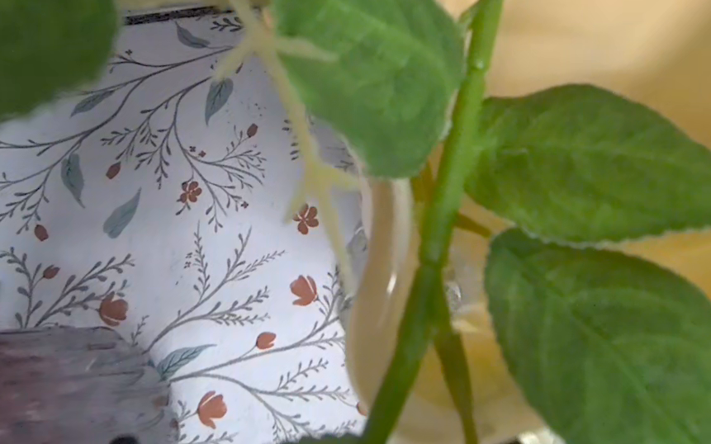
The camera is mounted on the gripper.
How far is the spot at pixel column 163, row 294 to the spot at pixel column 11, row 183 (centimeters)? 11.3 cm
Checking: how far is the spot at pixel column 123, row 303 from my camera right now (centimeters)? 30.2 cm
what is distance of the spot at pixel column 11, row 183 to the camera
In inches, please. 12.3 in
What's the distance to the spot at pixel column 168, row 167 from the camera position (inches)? 12.8 in
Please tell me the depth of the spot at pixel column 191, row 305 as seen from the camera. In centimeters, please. 30.6 cm
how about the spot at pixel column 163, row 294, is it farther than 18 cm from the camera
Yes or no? yes
